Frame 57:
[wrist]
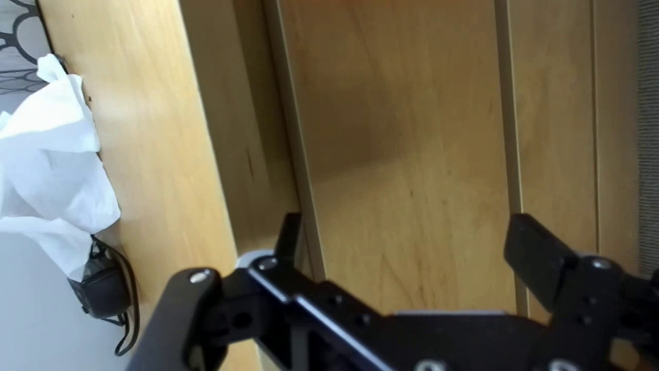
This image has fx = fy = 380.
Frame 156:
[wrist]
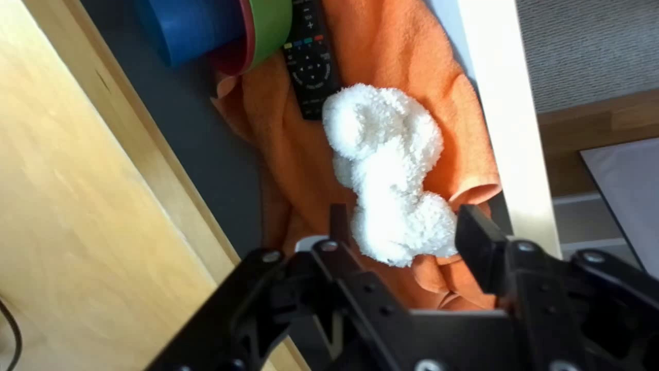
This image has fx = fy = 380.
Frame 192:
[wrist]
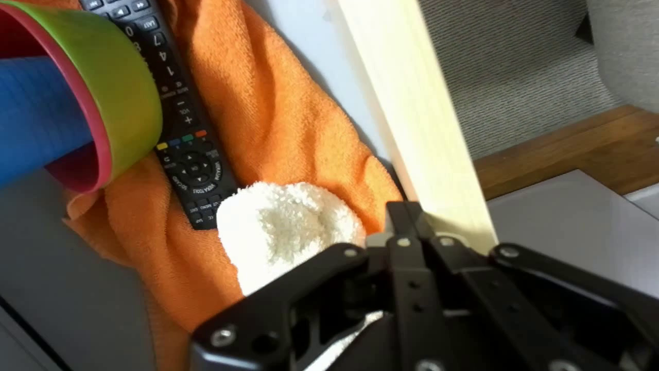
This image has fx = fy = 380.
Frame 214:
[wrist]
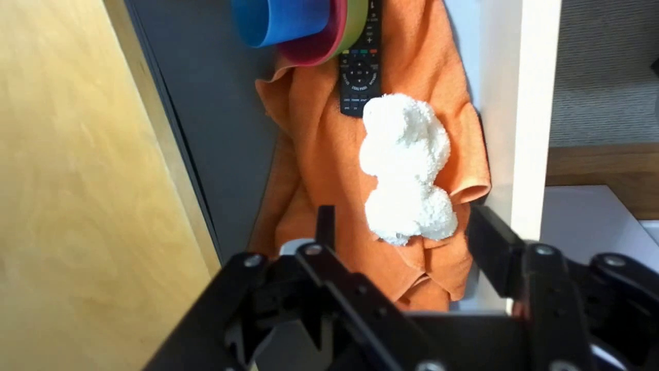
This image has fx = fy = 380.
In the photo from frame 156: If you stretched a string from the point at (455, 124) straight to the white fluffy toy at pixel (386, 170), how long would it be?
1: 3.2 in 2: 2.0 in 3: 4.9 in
1
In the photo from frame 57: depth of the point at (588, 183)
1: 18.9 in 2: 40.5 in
1
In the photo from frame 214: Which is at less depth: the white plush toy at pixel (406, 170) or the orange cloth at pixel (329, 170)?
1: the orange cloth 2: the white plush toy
2
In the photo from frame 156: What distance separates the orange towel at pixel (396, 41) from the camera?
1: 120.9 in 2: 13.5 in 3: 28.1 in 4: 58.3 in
2
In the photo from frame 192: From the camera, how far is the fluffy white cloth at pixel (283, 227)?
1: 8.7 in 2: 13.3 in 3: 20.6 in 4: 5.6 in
1
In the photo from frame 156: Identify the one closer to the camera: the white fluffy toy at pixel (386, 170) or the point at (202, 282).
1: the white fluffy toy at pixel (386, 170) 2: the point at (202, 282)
2
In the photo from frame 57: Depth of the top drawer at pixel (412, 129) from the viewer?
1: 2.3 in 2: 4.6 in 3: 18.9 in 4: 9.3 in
4
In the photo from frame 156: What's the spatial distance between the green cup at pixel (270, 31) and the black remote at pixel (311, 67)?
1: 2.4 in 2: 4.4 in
1
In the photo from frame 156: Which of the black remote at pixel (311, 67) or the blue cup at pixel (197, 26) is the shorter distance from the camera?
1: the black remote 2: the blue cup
2
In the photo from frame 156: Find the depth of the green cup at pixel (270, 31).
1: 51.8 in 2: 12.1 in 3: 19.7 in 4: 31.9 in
2
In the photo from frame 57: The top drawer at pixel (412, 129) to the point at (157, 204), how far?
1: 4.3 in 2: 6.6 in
2
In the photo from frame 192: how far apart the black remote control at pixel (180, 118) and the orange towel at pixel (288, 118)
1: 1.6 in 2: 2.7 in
2
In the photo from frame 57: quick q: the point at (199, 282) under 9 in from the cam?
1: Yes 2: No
1
